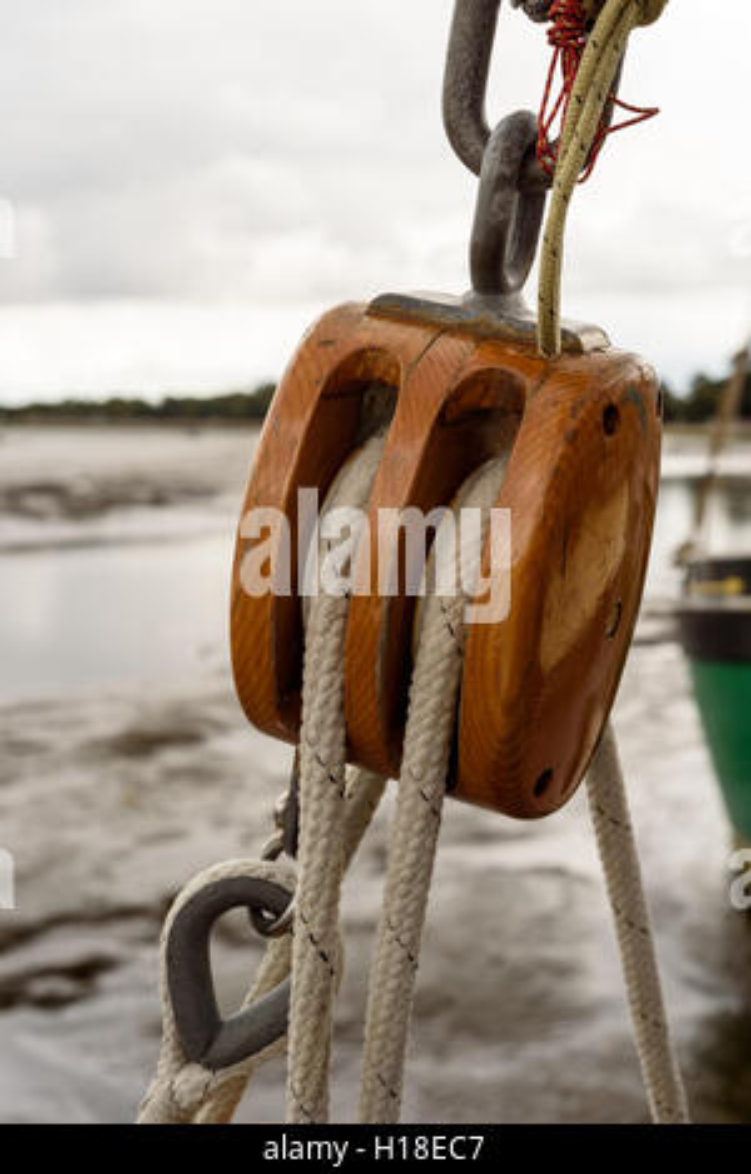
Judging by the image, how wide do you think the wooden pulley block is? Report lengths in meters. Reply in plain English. My estimate is 0.158 metres.
